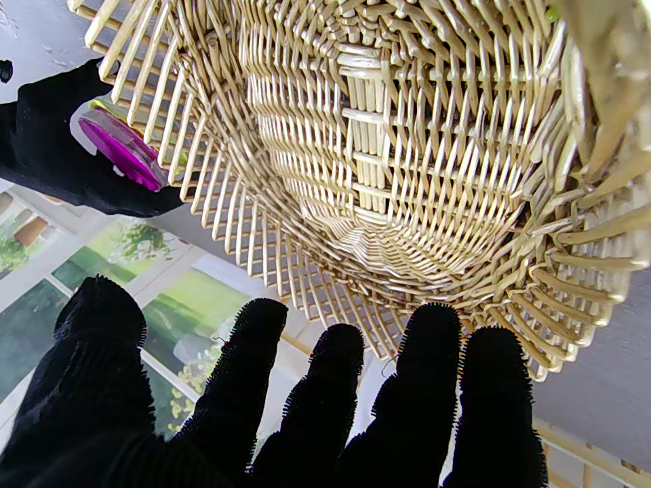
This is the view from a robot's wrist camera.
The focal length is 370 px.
How much deeper does point (95, 195) sit in the image than point (492, 175)? The offset in depth of point (95, 195) relative to point (492, 175) is 115 mm.
What is the distance between the camera and point (364, 52)? The scene depth at point (364, 52) is 162 mm.
Depth-wise, which is further back, point (586, 187) or point (489, 111)? Out of point (586, 187) and point (489, 111), the one further from the camera is point (489, 111).
Can you tell me whether point (7, 381) or point (29, 58) is closer to the camera? Of point (7, 381) and point (29, 58), the one in front from the camera's view is point (29, 58).
If you measured straight from point (492, 175) to point (489, 111) with a ruler, what would you get? Taking depth into account, point (492, 175) and point (489, 111) are 31 mm apart.
